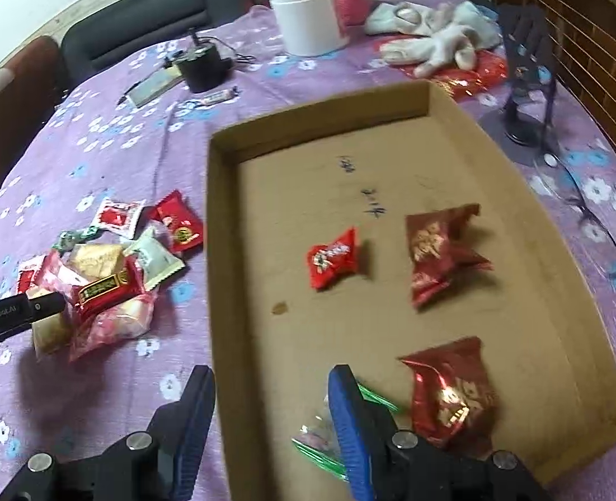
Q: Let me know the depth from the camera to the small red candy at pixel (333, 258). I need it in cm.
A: 20.8cm.
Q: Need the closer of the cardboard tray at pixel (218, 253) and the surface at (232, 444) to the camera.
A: The surface at (232, 444).
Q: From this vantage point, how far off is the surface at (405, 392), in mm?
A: 171mm.
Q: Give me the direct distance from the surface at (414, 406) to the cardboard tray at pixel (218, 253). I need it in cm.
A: 15.1cm.
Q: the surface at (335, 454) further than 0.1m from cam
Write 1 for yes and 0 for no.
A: 1
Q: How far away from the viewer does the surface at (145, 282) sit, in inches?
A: 9.5in.
